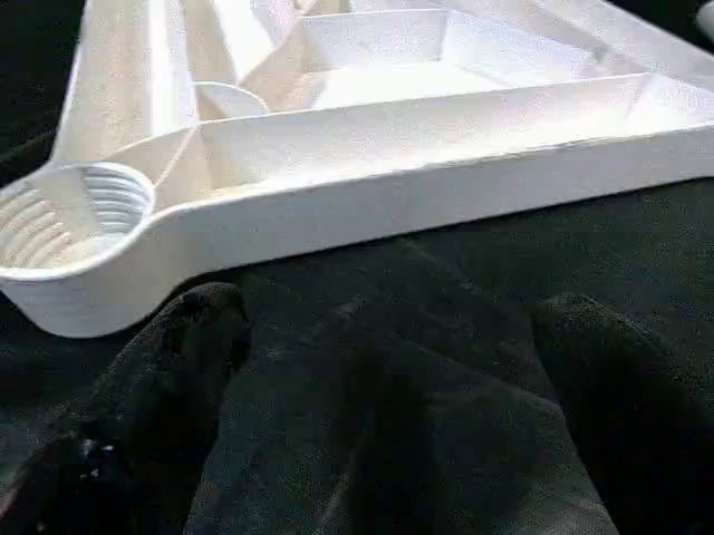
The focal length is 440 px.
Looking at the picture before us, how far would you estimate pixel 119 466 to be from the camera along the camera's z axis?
5.5 centimetres

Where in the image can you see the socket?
(67, 217)

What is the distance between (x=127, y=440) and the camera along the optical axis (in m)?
0.057
